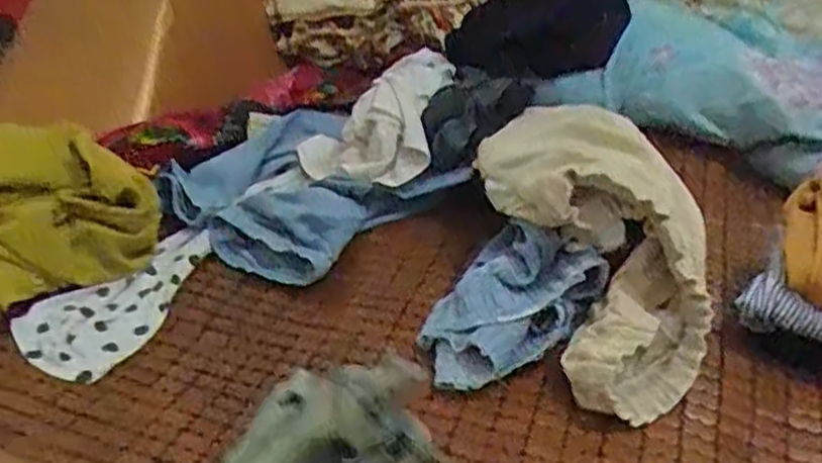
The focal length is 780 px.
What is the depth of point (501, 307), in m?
0.64
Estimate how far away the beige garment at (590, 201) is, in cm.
69.3
